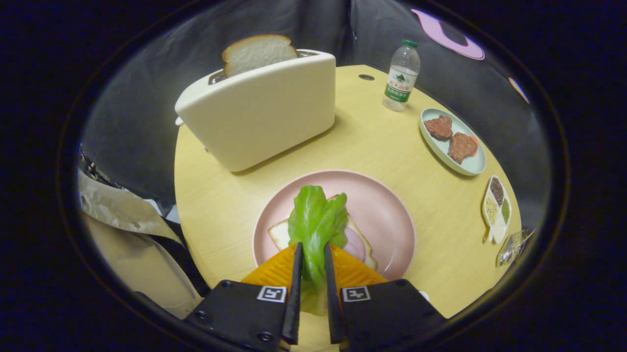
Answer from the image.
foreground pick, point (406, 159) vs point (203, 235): point (203, 235)
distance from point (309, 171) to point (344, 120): 15 centimetres
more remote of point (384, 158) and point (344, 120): point (344, 120)
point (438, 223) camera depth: 19 centimetres
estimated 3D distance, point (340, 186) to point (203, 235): 24 centimetres
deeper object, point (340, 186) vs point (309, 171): point (309, 171)
